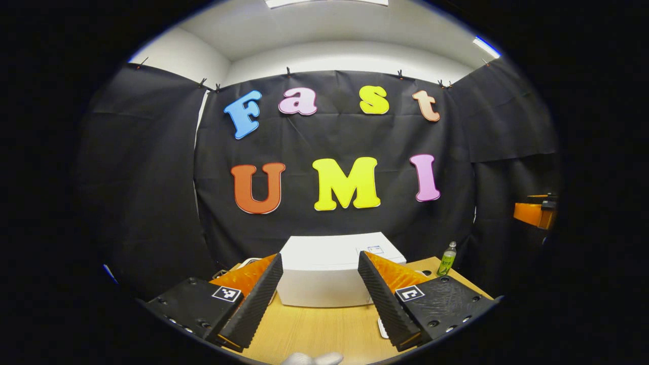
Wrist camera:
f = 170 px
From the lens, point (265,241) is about 77.4 cm away.
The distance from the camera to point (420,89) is 80.4 cm.
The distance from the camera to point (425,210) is 77.4 cm.
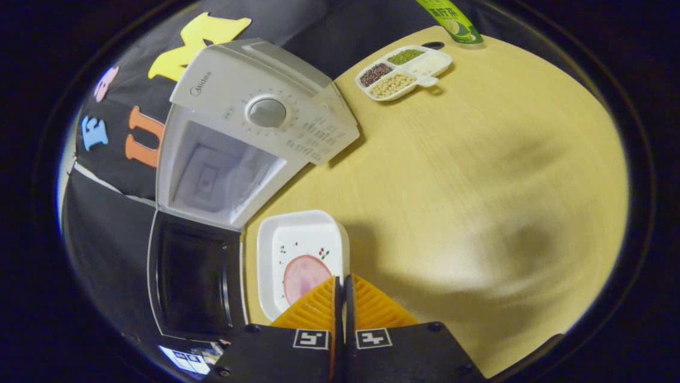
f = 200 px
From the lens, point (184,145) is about 22.3 cm away.
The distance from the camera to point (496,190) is 11.9 cm.
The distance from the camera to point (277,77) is 15.3 cm.
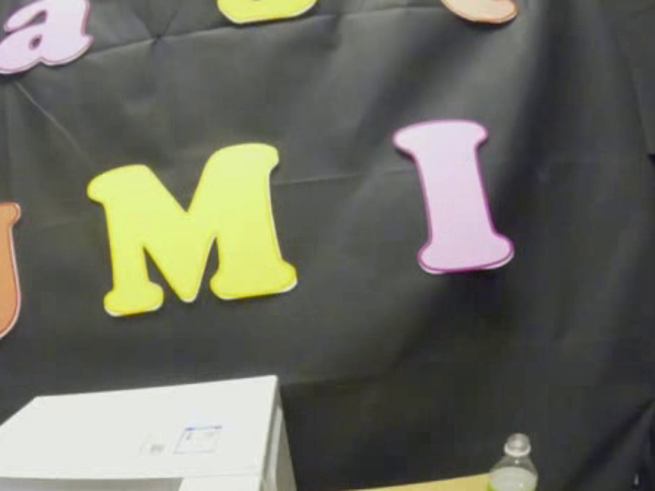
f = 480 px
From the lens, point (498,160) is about 83.5 cm away.
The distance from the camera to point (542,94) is 83.5 cm.
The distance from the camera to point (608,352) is 84.5 cm.
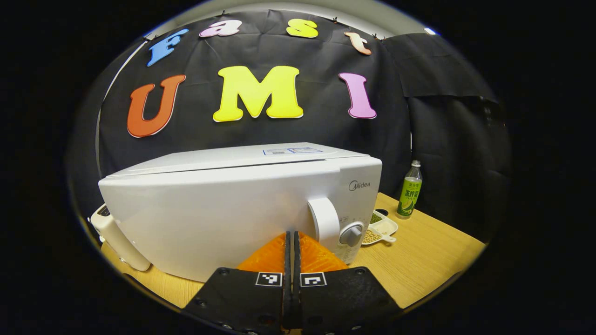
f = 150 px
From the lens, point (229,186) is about 11.1 cm away.
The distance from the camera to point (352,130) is 61.0 cm.
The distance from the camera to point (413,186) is 33.4 cm.
